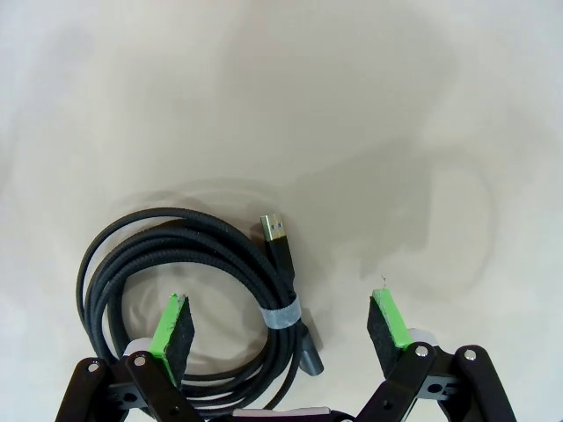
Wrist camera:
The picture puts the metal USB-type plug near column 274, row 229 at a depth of 6.1 inches.
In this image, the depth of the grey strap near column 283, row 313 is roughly 5.8 inches.
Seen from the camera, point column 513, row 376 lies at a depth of 8.1 inches.
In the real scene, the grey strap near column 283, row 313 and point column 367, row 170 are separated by 3.3 inches, point to point.
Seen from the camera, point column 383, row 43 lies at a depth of 5.7 inches.
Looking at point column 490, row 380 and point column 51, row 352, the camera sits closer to point column 490, row 380.
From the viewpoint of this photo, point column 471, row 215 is 6.6 inches away.
